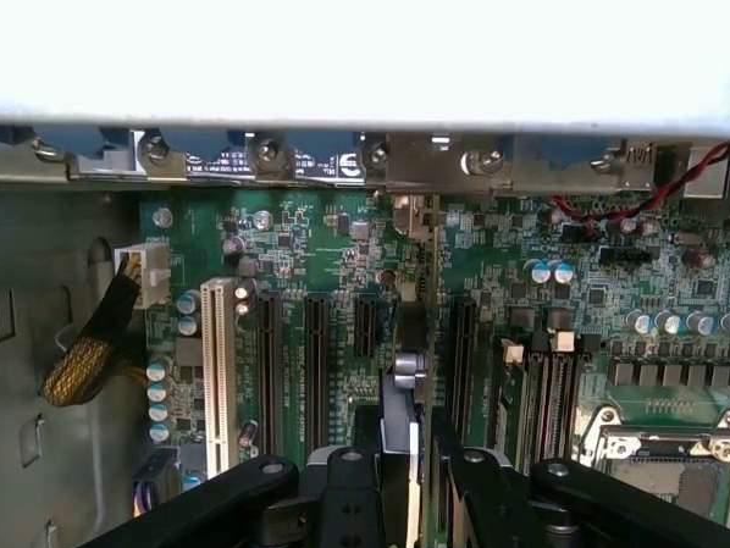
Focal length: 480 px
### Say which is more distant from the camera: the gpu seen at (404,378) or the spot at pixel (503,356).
spot at pixel (503,356)

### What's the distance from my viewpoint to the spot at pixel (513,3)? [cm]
4.5

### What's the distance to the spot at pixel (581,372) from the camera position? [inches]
8.1

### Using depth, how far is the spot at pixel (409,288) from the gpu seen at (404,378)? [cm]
5.1

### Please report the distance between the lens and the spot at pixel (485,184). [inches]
3.5

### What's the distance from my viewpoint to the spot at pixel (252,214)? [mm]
198

